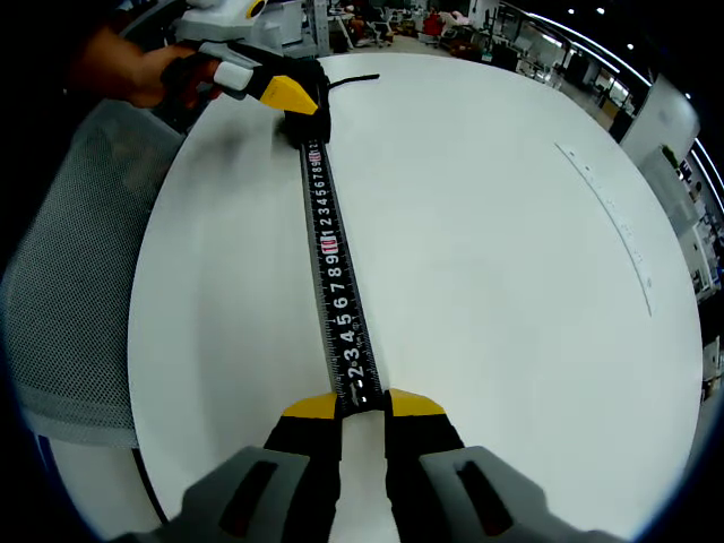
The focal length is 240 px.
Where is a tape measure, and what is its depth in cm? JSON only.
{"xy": [345, 334], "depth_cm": 12.5}
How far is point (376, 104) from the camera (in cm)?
24.9
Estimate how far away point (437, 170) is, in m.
0.19
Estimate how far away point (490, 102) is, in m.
0.28
